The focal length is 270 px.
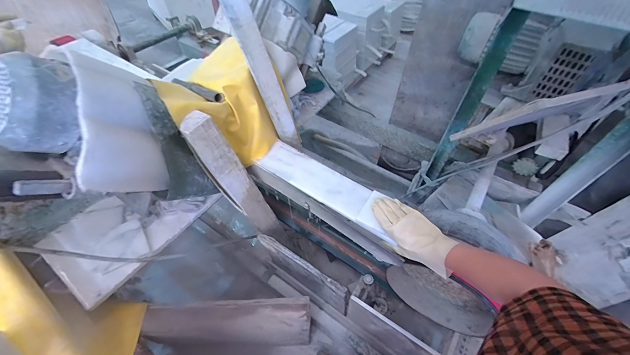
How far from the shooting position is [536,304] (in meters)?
0.304

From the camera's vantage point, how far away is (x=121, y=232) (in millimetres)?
655

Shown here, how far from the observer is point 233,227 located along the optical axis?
1479 mm

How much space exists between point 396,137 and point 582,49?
0.657m

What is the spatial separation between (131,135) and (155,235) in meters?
0.301

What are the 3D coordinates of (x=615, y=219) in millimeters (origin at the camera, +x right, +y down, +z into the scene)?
(1252, 173, 1141)

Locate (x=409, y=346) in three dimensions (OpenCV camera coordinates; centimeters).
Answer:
(24.8, 44.3, 72.0)

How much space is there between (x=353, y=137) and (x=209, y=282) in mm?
1268

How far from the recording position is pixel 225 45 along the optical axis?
84.4 cm

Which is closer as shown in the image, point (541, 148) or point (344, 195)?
point (344, 195)

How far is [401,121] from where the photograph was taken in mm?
1494

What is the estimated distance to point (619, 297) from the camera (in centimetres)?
112.2

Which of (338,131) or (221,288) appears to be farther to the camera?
(338,131)

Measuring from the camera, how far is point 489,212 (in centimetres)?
102.6

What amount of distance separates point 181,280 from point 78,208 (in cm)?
72.9

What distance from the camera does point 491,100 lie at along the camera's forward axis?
1.010m

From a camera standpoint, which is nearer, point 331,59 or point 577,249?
point 577,249

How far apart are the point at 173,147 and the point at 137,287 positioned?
1.075 metres

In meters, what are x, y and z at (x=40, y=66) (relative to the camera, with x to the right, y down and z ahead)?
(-0.421, -0.170, 0.420)

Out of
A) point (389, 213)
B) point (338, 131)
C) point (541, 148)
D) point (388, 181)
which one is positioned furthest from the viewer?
point (338, 131)

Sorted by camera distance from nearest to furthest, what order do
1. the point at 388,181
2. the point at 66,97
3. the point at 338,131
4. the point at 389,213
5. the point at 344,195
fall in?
the point at 66,97 → the point at 389,213 → the point at 344,195 → the point at 388,181 → the point at 338,131

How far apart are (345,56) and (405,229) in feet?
5.376

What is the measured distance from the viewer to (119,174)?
475mm
